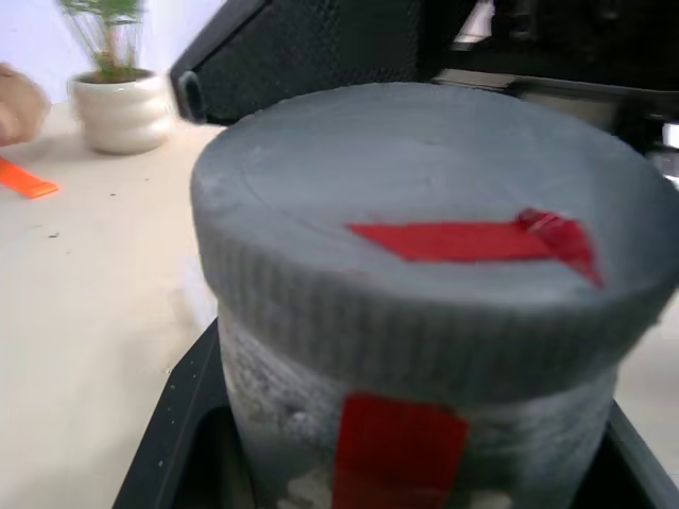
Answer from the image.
distance from the jar at x=424, y=423 to pixel x=405, y=339, in inches?
Answer:
about 0.5 inches
Is pixel x=405, y=339 less than 1 inch out from the lens? Yes or no?
Answer:
no
Using depth, how far is pixel x=39, y=225 from pixel x=270, y=19, in inches?
Answer:
about 13.7 inches
Quick one: depth of the jar at x=424, y=423, in inches?
Answer:
about 2.2 inches
Now determine: pixel x=39, y=225 or pixel x=579, y=279, which is farther from the camera?
Answer:
pixel x=39, y=225
Work out how far pixel x=579, y=279 is from pixel x=514, y=248. Give it in inches.
Answer:
about 0.3 inches
I want to know how far pixel x=270, y=19 is from the camera. Give it in inches.
Answer:
about 2.5 inches
